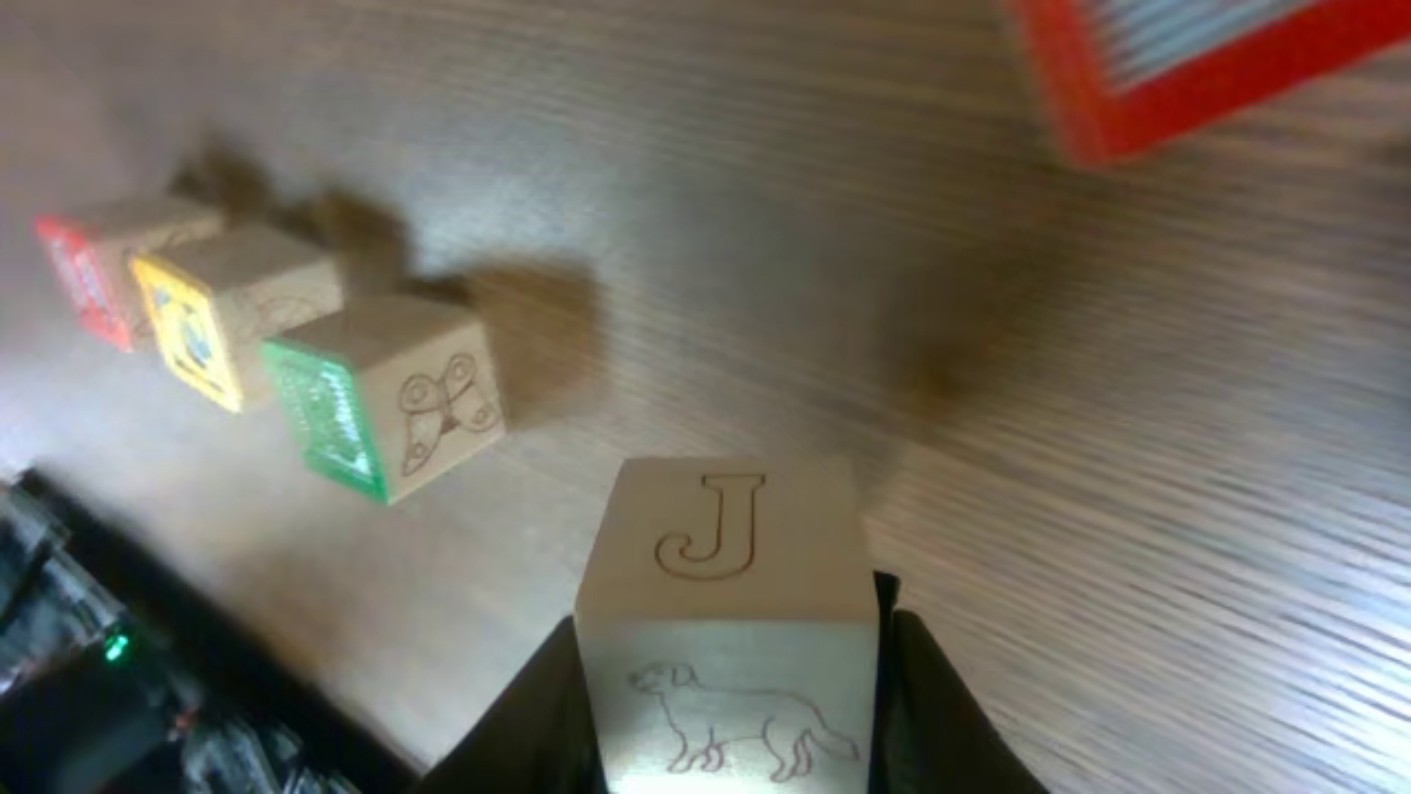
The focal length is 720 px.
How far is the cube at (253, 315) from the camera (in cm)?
15.9
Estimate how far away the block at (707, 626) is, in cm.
6.7
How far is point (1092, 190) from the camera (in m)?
0.08
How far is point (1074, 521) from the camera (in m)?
0.10
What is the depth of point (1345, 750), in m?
0.09
